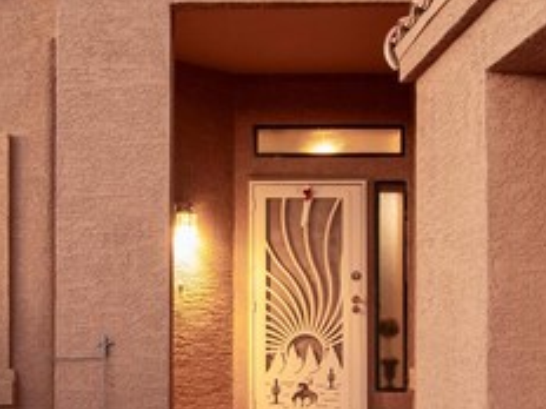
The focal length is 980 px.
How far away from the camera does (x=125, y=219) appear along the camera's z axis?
6779 mm

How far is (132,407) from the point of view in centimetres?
665

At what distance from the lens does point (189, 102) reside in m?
9.19

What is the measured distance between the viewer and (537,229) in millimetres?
4544

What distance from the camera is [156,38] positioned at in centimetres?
690

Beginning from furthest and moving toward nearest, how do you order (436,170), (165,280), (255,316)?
(255,316) → (165,280) → (436,170)

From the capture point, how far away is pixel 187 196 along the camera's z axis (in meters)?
9.07

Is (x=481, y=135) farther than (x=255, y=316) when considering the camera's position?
No

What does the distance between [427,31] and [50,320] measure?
12.9ft

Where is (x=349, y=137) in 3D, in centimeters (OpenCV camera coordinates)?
(73, -64, 984)

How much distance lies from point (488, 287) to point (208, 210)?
500 centimetres

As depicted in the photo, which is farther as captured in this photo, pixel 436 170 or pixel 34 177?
pixel 34 177

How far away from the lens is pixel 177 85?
9126mm

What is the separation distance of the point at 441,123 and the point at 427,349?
4.21ft

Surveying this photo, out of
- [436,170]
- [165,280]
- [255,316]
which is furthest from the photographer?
[255,316]

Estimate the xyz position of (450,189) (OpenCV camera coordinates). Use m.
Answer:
(0.91, -0.07, 5.22)

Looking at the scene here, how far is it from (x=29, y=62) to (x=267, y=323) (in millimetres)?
3379

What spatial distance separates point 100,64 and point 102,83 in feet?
0.44

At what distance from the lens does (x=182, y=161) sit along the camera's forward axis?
908cm

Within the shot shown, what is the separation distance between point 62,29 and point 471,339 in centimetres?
370

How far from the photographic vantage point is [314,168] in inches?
382

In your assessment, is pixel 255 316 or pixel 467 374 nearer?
pixel 467 374

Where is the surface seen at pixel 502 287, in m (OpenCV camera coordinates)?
(1.03, 0.38, 4.54)
